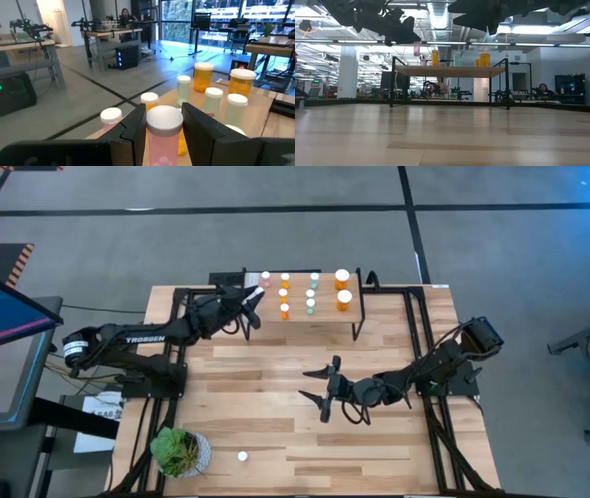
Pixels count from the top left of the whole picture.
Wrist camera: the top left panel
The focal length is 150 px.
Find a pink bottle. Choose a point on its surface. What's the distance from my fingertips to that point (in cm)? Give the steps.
Where the fingertips would meet: at (162, 110), depth ≈ 11.0 cm
Pink bottle: at (163, 133), depth ≈ 9.8 cm
Forward = object depth - fingertip depth = 9.8 - 11.0 = -1.2 cm
Right of the fingertips ≈ -0.1 cm
Down from the fingertips ≈ 1.3 cm
Distance = √(forward² + right² + down²) = √((-1.2)² + (-0.1)² + 1.3²) = 1.8 cm
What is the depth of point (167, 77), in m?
2.872
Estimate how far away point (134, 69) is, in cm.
332.2
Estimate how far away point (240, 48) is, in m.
3.689
